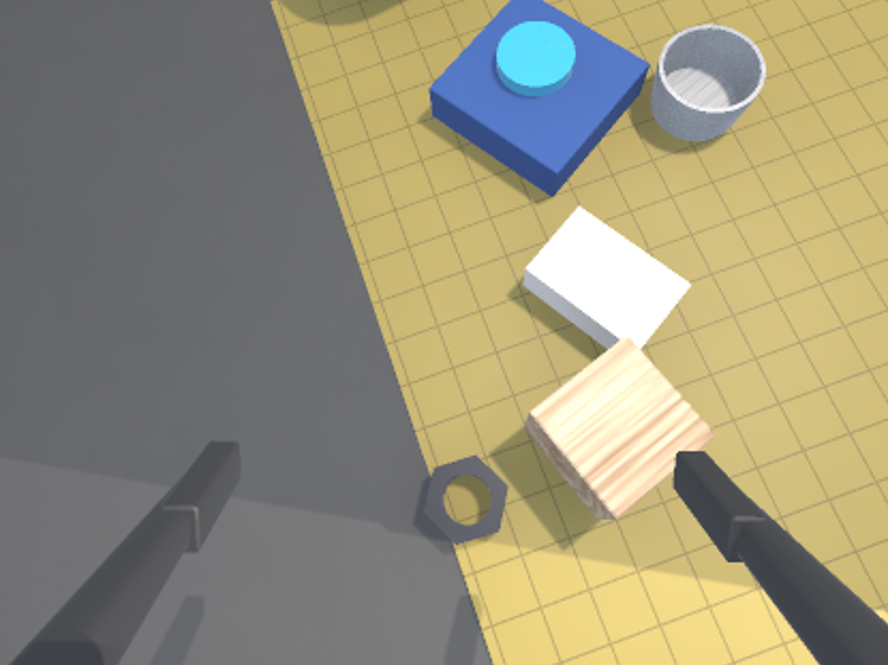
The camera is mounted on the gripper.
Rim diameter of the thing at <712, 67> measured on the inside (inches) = 2
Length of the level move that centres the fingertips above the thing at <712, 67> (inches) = 9
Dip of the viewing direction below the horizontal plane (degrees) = 75
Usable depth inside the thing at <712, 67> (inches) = 1
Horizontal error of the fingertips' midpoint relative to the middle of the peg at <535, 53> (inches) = 8
